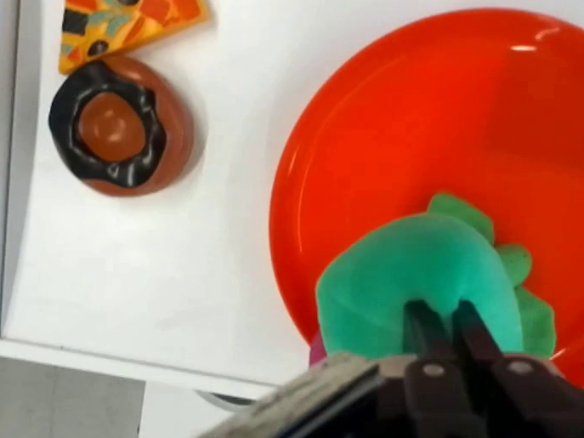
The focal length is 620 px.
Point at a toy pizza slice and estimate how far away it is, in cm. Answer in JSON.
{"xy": [129, 10], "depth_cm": 25.5}
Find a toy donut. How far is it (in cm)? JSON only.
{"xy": [121, 129], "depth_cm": 26.0}
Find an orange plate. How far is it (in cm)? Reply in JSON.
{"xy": [516, 109], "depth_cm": 27.5}
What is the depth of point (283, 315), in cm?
30.4
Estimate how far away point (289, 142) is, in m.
0.266
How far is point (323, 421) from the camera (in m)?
0.109
